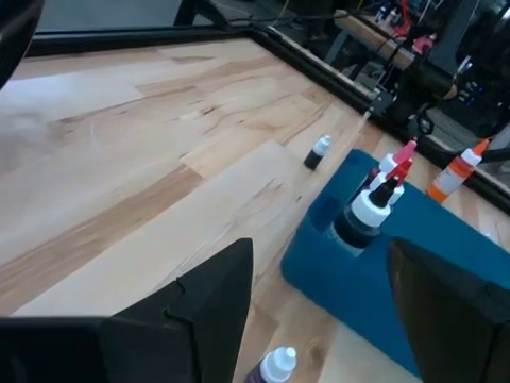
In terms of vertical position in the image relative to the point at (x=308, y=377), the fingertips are further up.
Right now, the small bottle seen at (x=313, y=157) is 34.9 cm from the gripper tips.
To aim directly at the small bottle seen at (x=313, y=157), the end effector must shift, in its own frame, down.
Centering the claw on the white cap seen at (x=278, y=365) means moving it 1.8 cm left and 10.5 cm down.
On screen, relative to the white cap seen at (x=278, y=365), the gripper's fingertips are higher.
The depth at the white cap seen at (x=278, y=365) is 19.8 cm.
